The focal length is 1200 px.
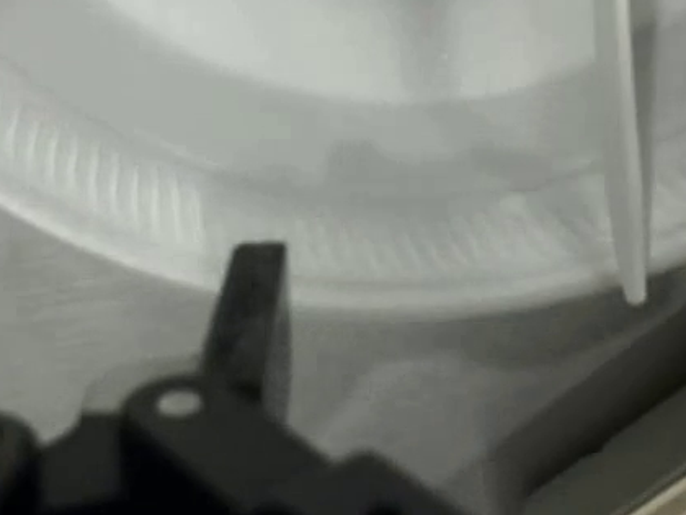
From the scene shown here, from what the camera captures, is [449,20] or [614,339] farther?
[614,339]

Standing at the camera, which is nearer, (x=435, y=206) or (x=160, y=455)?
(x=160, y=455)

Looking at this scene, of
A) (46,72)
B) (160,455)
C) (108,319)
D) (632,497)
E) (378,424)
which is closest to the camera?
(160,455)

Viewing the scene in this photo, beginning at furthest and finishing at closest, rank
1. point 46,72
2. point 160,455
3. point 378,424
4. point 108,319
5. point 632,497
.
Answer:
point 378,424 > point 108,319 > point 632,497 > point 46,72 > point 160,455

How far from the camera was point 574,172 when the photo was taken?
22.2cm

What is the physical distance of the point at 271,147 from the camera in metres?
0.225

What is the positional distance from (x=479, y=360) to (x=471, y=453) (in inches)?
1.17

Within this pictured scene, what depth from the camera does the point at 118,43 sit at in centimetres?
21.2

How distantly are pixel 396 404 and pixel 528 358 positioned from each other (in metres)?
0.032

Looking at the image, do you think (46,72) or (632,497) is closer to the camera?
(46,72)

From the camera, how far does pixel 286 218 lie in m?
0.227

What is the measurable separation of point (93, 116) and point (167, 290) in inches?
2.03

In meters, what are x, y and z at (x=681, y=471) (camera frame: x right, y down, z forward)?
(0.064, 0.040, 0.229)

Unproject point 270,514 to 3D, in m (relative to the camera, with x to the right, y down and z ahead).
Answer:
(-0.006, 0.020, 0.095)

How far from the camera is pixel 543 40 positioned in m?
0.218

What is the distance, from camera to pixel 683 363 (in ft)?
0.903

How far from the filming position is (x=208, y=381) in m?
0.123

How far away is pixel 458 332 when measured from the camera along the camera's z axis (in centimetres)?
26.7

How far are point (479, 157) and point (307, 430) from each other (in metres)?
0.088

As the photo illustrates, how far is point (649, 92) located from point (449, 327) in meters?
0.074

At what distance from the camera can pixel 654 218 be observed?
0.217 meters

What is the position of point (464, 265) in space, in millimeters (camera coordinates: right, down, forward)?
(23, 1, 227)
